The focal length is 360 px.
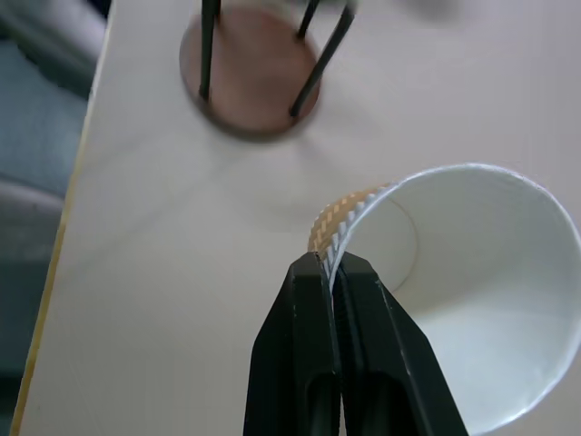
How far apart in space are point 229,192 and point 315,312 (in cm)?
19.4

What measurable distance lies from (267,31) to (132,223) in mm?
172

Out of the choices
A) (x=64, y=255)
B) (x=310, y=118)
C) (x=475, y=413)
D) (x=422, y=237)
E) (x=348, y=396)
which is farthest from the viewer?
(x=310, y=118)

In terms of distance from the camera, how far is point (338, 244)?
0.262 ft

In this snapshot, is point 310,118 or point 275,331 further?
point 310,118

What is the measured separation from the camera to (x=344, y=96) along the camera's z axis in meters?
0.286

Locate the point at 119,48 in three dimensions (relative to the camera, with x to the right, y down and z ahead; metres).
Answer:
(-0.116, -0.118, 0.246)

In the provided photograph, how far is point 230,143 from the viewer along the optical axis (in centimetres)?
25.6

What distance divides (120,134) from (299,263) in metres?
0.206

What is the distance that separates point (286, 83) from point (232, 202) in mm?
99

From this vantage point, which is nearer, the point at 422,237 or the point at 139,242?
the point at 422,237

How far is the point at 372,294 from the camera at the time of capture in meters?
0.070

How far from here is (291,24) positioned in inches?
10.89

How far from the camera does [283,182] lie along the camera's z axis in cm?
26.3

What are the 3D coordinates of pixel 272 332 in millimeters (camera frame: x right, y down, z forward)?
(-2, 21, 66)

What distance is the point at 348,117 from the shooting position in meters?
0.284

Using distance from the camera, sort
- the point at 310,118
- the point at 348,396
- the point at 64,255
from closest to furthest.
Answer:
the point at 348,396 → the point at 64,255 → the point at 310,118

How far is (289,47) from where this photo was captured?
0.891ft

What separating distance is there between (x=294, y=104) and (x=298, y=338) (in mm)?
213

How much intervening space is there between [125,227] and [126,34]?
13.7 cm

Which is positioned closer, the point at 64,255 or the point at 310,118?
the point at 64,255

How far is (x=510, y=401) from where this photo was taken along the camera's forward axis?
0.085m

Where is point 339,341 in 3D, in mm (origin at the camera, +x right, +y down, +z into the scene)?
(10, 24, 69)
